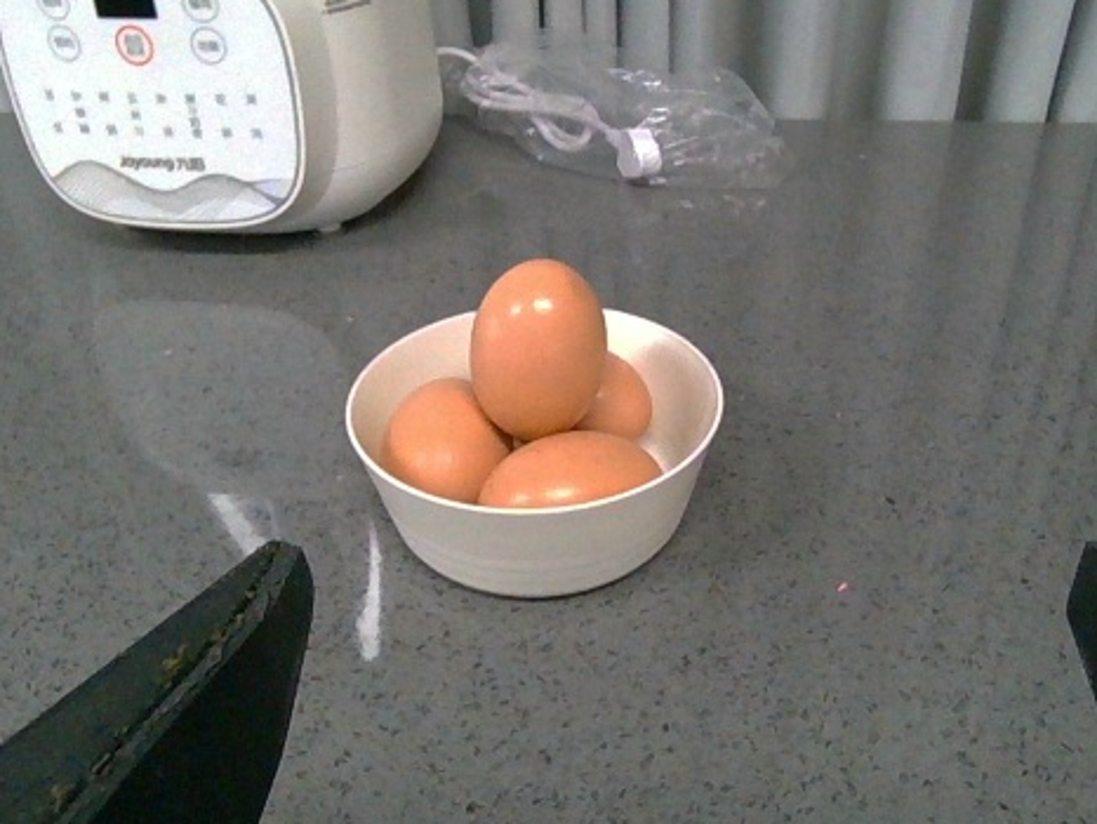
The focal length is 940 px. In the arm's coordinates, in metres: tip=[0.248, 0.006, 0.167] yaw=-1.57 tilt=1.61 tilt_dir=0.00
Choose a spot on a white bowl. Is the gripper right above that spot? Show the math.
White bowl: at (526, 547)
Spot straight below the gripper: below the picture
Offset right in the picture ≈ -0.031 m
Offset up in the picture ≈ 0.126 m
Picture right, in the arm's axes = (cos(yaw), sin(yaw)) = (cos(-1.57), sin(-1.57)) = (0.001, -1.000)
Picture up, in the arm's axes = (-sin(yaw), cos(yaw)) = (1.000, 0.001)
Move = offset right × picture right + offset up × picture up = -0.031 × (0.001, -1.000) + 0.126 × (1.000, 0.001) = (0.126, 0.031) m
Target = tip + move = (0.248, 0.006) + (0.126, 0.031) = (0.374, 0.037) m
Length of the move = √(0.126² + 0.031²) = 0.130 m
Lined up (within 0.02 m)? 0.130 ≥ 0.02, so no
